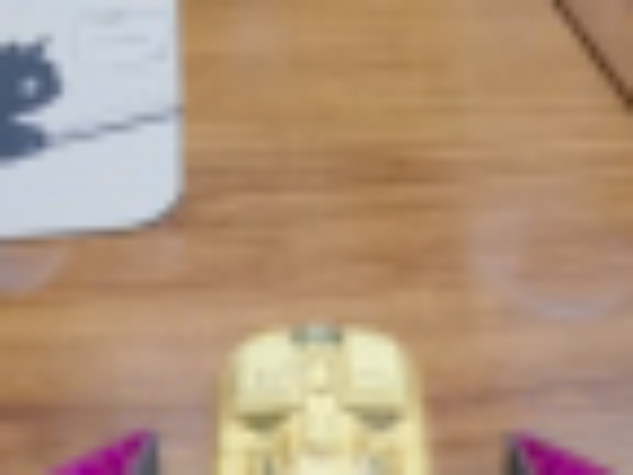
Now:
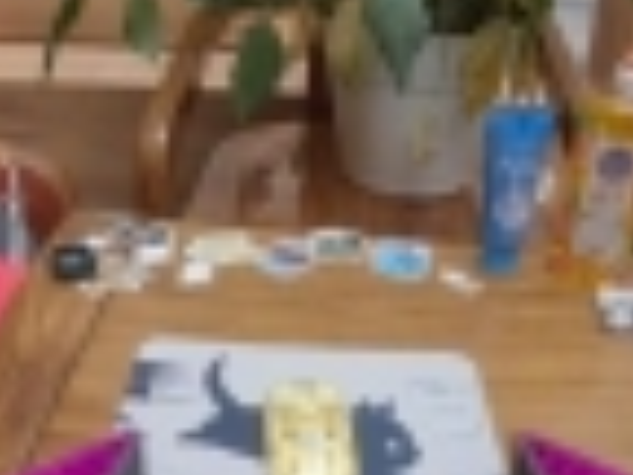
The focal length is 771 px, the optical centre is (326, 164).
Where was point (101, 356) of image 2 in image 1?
out of view
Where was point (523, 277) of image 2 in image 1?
out of view
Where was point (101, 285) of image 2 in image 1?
out of view
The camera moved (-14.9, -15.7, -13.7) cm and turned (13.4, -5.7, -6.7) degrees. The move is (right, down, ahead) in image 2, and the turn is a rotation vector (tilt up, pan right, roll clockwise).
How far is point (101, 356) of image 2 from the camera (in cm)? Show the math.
In image 1: out of view, so can't triangulate
Depth by eye ≈ 55.5 cm
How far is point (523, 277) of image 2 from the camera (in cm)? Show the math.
In image 1: out of view, so can't triangulate
Depth by eye ≈ 69.4 cm
